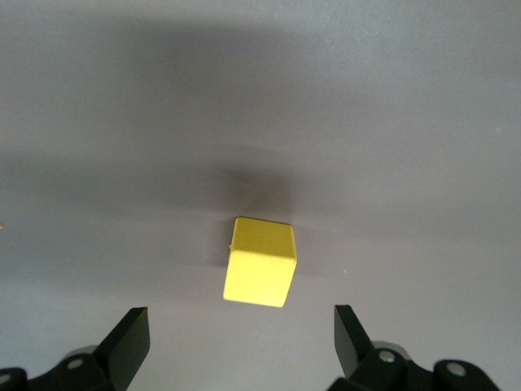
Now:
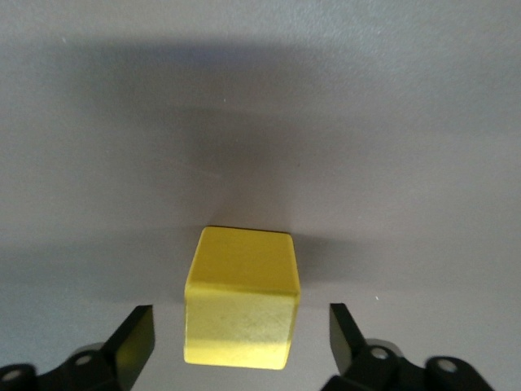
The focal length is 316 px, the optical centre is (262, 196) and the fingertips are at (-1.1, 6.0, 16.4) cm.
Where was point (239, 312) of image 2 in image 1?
[260, 270]
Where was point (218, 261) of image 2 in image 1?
[248, 239]
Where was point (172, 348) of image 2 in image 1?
[213, 293]
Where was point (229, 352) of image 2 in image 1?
[251, 293]
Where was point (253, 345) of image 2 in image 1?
[266, 290]
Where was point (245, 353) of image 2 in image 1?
[260, 294]
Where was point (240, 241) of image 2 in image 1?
[260, 227]
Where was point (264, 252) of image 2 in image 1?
[275, 235]
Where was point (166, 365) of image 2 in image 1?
[208, 303]
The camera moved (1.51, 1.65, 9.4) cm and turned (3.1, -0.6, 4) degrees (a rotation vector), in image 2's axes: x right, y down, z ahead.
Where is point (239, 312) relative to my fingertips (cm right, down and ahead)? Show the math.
Same point in image 1: (260, 270)
Lens distortion: small
Without the rotation = (260, 270) rotated by (-3.1, 0.6, -4) degrees = (269, 288)
Shift in x = 269 - 239 = 30 px
Pixels from centre = 269 - 262 = 7 px
Depth = (focal length × move right - pixels from centre × move ahead) / shift = (316 × 1.51 - 7 × 9.4) / 30 = (477.16 - 65.8) / 30 = 411.36 / 30 = 13.7 cm
Right of the camera = (x - centre x) × depth / focal length = (239 - 262) × 13.7 / 316 = -1.0 cm
Down from the camera = (y - centre y) × depth / focal length = (312 - 196) × 13.7 / 316 = 5.0 cm
Offset = (right, down, depth) - fingertips = (-1.0, 5.0, 13.7) - (-1.1, 6.0, 16.4) = (0.1, -1.0, -2.7) cm
Would the fingertips close on that exact spot? maybe
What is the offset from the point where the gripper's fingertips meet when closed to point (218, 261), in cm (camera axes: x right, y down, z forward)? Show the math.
Same point in image 1: (248, 239)
Lens distortion: small
Without the rotation = (248, 239) rotated by (-3.1, 0.6, -4) degrees = (255, 257)
Shift in x = 255 - 218 = 37 px
Pixels from centre = 255 - 262 = -7 px
Depth = (focal length × move right - pixels from centre × move ahead) / shift = (316 × 1.51 - (-7) × 9.4) / 37 = (477.16 - (-65.8)) / 37 = 542.96 / 37 = 14.7 cm
Right of the camera = (x - centre x) × depth / focal length = (218 - 262) × 14.7 / 316 = -2.0 cm
Down from the camera = (y - centre y) × depth / focal length = (261 - 196) × 14.7 / 316 = 3.0 cm
Offset = (right, down, depth) - fingertips = (-2.0, 3.0, 14.7) - (-1.1, 6.0, 16.4) = (-0.9, -3.0, -1.7) cm
Would the fingertips close on that exact spot? no
